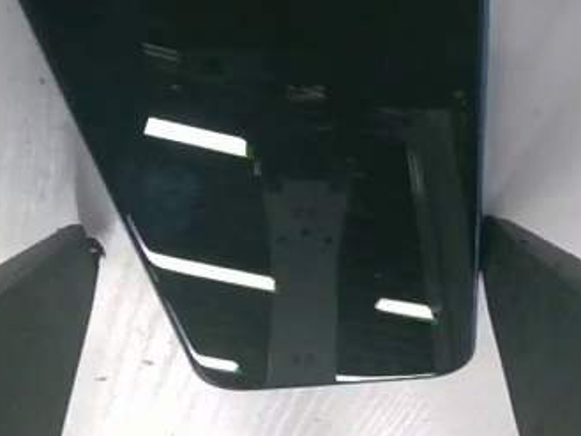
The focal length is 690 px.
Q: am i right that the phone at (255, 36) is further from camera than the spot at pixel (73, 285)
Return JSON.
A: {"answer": false}
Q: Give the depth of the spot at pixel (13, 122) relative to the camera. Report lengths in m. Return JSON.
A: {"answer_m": 0.131}
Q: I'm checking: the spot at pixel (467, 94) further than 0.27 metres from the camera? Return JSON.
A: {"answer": false}
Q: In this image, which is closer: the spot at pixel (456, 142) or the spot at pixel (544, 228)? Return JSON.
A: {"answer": "spot at pixel (456, 142)"}
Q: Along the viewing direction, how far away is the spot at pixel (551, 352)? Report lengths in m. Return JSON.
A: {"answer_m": 0.110}
